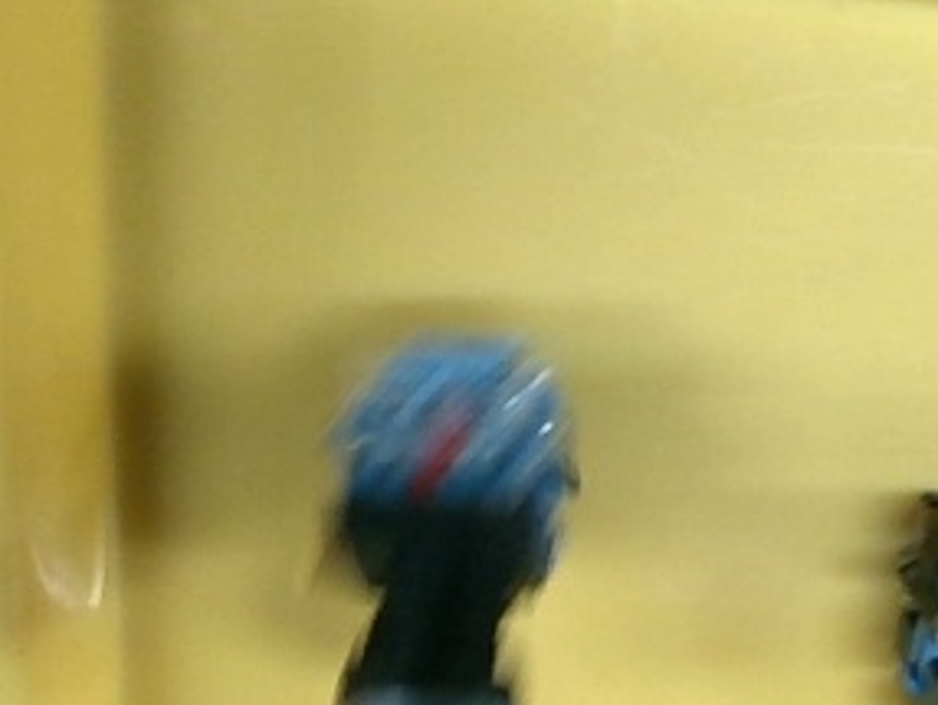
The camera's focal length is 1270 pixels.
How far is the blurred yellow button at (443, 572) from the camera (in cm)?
21.3
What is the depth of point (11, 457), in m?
0.22
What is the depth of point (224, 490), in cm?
24.5
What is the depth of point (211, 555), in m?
0.25
